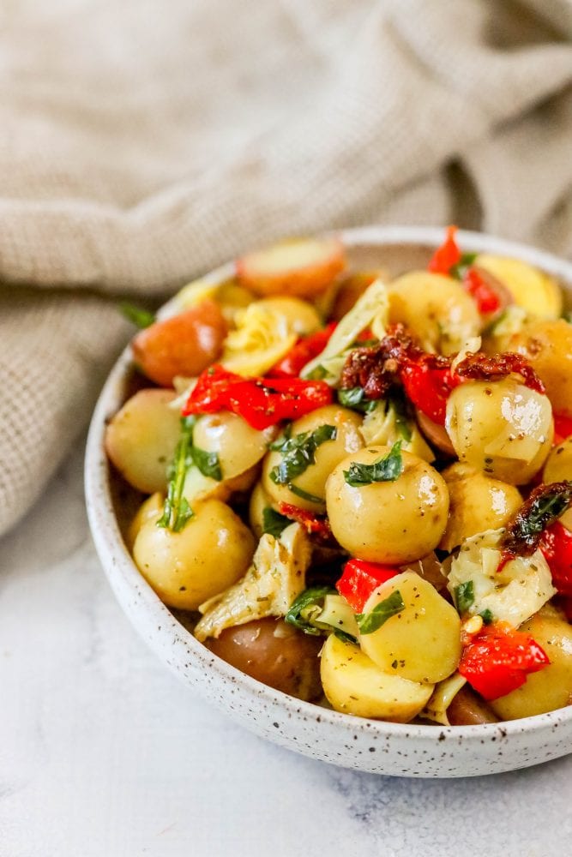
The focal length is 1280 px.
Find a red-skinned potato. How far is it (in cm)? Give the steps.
Pixel: (273, 656)
Endpoints: (207, 639), (319, 674)
Span in the image = sqrt((319 - 207)^2 + (674 - 639)^2) = 117 px
Real span ≈ 3.2 cm
Distance from the camera = focal length * real span / span in the image = 1280 * 3.2 / 117 = 35.0 cm
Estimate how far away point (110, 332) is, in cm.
47.6
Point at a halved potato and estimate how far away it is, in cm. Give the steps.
Pixel: (414, 632)
Endpoints: (396, 575), (431, 684)
Span in the image = sqrt((431 - 396)^2 + (684 - 575)^2) = 114 px
Real span ≈ 3.0 cm
Distance from the camera = focal length * real span / span in the image = 1280 * 3.0 / 114 = 33.7 cm
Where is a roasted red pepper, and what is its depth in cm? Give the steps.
Pixel: (256, 396)
Endpoints: (189, 396), (330, 399)
Span in the image = sqrt((330 - 189)^2 + (399 - 396)^2) = 141 px
Real span ≈ 4.2 cm
Distance from the camera = focal length * real span / span in the image = 1280 * 4.2 / 141 = 38.1 cm
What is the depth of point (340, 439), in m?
0.369
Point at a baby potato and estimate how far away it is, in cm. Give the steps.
Pixel: (388, 510)
Endpoints: (326, 504), (446, 515)
Span in the image = sqrt((446 - 326)^2 + (515 - 504)^2) = 121 px
Real span ≈ 3.2 cm
Distance from the camera = focal length * real span / span in the image = 1280 * 3.2 / 121 = 33.9 cm
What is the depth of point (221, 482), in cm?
37.8
